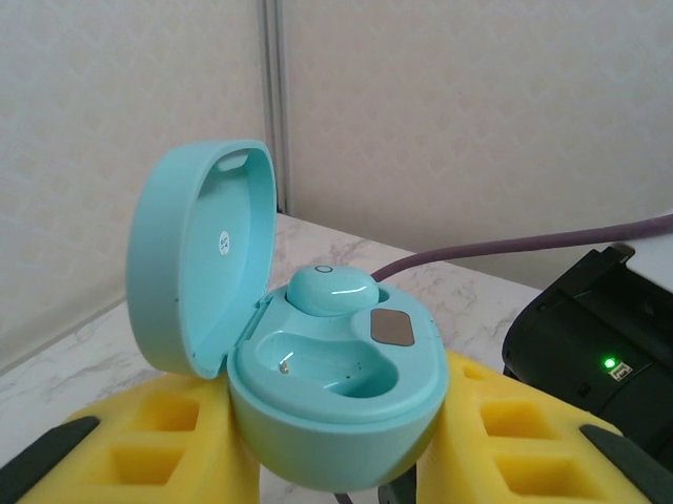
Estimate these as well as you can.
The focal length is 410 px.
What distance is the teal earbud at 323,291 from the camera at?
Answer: It's about 9 cm away.
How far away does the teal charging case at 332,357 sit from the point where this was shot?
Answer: About 8 cm from the camera.
